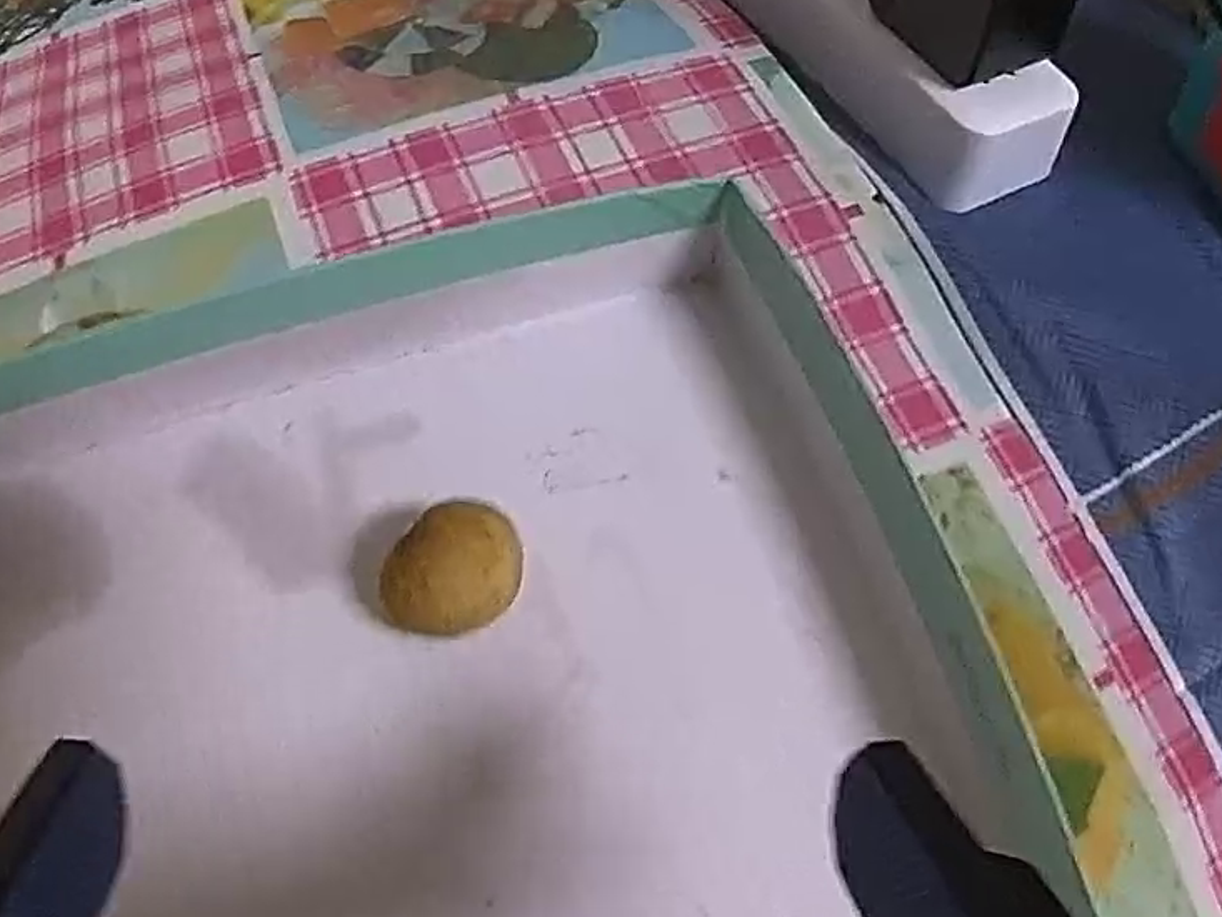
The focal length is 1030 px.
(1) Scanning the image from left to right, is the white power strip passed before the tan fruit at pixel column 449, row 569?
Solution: no
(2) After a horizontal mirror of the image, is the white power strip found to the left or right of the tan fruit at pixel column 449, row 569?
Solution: left
